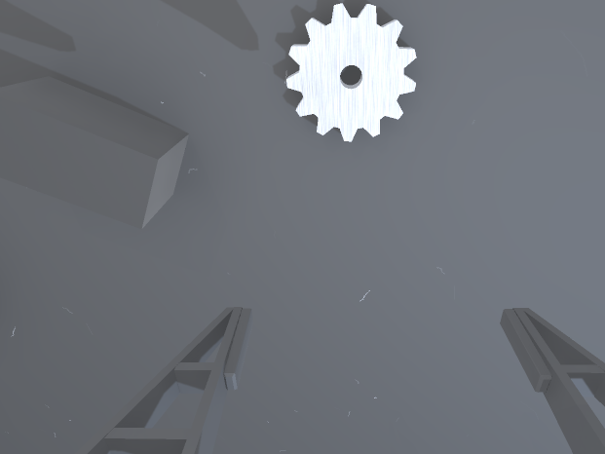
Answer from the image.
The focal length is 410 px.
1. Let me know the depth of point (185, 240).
~21.5 cm
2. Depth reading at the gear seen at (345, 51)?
~15.9 cm
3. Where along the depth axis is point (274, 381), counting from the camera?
~25.9 cm
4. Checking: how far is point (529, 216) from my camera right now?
~19.4 cm
